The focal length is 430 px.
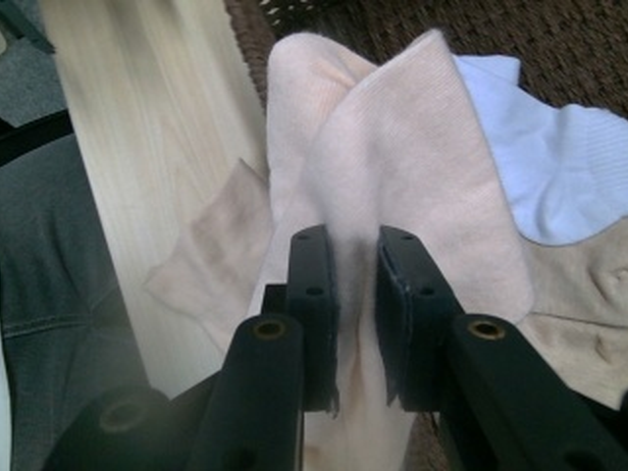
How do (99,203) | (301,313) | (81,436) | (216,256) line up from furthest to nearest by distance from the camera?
(99,203) > (216,256) > (301,313) > (81,436)

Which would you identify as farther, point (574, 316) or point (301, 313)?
point (574, 316)

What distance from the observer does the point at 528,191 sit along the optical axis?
256mm

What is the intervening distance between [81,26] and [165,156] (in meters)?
0.141

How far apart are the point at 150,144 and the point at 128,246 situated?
3.10 inches

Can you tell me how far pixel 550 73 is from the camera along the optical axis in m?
0.276

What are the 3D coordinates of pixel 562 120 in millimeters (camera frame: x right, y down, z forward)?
(152, -70, 259)

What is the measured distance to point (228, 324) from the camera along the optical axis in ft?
0.961

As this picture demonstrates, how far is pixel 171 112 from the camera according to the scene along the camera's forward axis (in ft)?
1.059

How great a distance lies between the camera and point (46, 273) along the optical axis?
1.336 ft

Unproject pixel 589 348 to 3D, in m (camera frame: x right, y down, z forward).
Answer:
(0.153, 0.063, 0.236)

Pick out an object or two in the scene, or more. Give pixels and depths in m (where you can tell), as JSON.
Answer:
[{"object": "peach sock", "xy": [409, 156]}, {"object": "white sock", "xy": [585, 167], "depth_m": 0.249}, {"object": "tan sock", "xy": [615, 295], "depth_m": 0.225}]

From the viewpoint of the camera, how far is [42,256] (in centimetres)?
40.7

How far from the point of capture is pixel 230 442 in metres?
0.049

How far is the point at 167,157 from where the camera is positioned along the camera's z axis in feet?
1.045

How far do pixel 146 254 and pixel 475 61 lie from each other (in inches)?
10.32

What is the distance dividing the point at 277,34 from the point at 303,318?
27.3 cm

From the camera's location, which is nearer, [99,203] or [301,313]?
[301,313]
